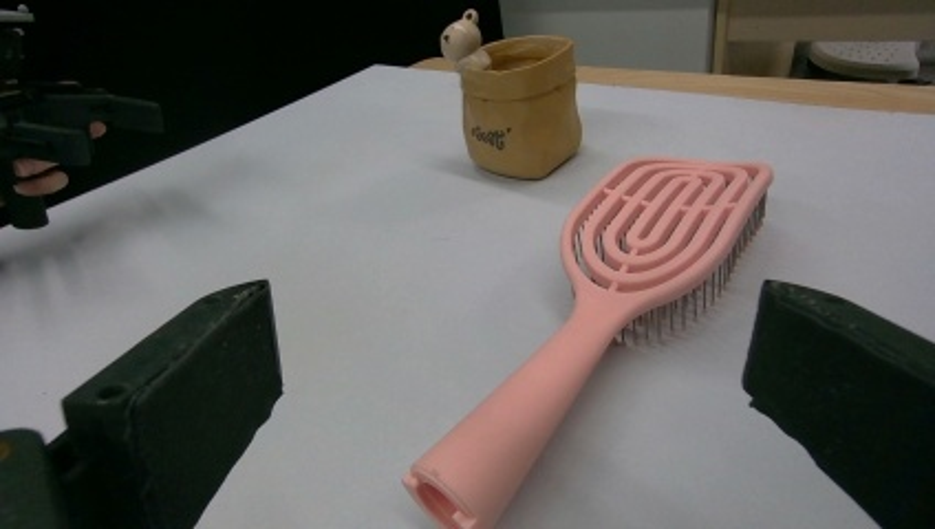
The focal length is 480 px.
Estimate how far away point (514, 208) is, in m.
0.31
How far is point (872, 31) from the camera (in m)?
1.08
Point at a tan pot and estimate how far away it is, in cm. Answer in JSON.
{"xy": [521, 104], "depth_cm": 29.8}
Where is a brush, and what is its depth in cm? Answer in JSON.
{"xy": [664, 223], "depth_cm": 20.9}
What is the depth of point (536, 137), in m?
0.31
